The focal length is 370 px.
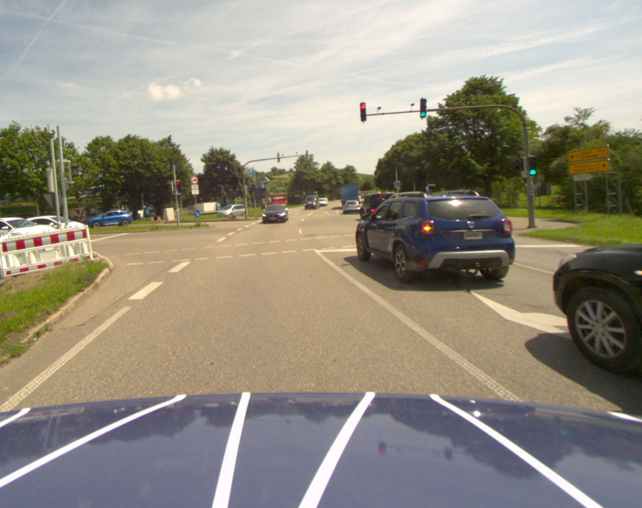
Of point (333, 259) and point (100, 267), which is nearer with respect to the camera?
point (100, 267)

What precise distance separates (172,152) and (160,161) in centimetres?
390

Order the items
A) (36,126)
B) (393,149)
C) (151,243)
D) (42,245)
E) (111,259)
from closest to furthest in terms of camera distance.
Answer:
(42,245)
(111,259)
(151,243)
(36,126)
(393,149)

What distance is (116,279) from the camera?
8210mm

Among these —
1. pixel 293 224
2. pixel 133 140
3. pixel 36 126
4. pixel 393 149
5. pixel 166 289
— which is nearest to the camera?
pixel 166 289

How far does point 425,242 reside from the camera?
21.7 feet

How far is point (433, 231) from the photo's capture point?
21.6 feet

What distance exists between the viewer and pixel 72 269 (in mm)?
7817

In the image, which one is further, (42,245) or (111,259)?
(111,259)

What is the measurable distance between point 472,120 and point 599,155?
22.8 meters

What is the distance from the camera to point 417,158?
51.1 metres

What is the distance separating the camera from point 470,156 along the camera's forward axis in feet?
134

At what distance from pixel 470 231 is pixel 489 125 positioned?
130ft

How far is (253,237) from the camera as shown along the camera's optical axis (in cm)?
1781

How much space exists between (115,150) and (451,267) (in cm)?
4684

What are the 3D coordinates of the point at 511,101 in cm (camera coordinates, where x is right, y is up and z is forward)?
(1974, 1642, 4253)

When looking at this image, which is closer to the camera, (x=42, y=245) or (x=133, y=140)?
(x=42, y=245)

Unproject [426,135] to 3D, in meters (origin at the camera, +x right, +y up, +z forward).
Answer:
(12.20, 14.37, 46.12)

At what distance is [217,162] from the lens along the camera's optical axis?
198 feet

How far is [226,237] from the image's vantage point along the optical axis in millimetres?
18376

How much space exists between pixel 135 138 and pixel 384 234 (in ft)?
151

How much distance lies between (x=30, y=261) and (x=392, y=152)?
48326 mm

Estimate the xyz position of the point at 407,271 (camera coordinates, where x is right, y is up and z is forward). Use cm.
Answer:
(144, -28, 705)
